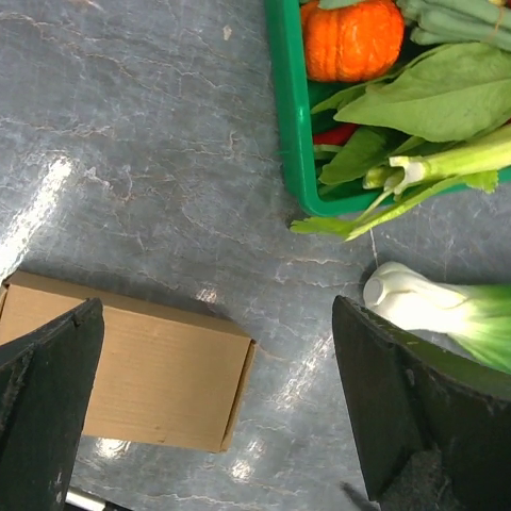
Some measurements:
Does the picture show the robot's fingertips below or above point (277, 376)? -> Above.
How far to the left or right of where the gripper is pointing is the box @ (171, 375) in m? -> 0.033 m left.
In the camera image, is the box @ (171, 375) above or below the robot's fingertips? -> Below.
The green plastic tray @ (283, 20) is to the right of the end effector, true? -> Yes.
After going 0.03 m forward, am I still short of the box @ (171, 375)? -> Yes.
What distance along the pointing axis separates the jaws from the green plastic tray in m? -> 0.211 m.
